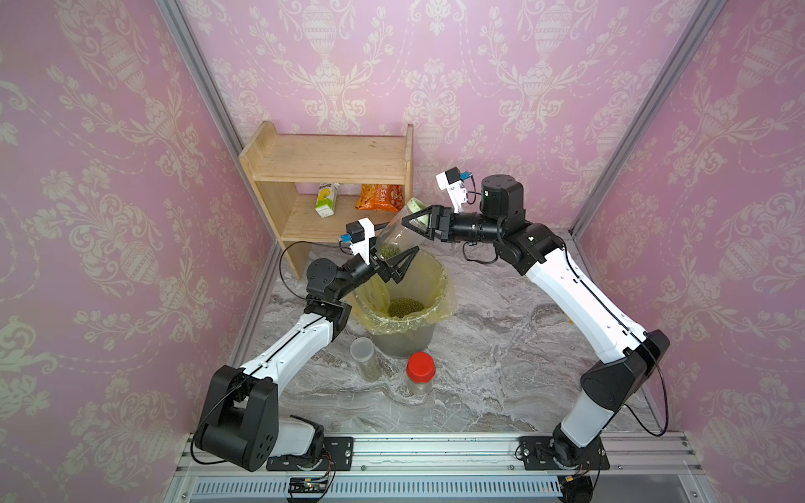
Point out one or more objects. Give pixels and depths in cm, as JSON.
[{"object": "white lid glass jar", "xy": [362, 349], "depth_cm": 74.2}, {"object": "green white juice carton", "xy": [327, 193], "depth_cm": 97.1}, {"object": "green mung beans pile", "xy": [398, 307], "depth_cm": 97.2}, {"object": "orange snack bag", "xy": [371, 197], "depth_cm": 97.2}, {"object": "red lid glass jar", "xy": [421, 367], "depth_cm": 76.1}]
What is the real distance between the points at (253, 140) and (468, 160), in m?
0.63
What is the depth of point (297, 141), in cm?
85.9
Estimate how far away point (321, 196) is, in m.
0.96
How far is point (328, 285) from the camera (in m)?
0.57
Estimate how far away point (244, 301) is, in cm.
106.0
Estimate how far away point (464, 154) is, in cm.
100.3
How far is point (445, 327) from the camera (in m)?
0.97
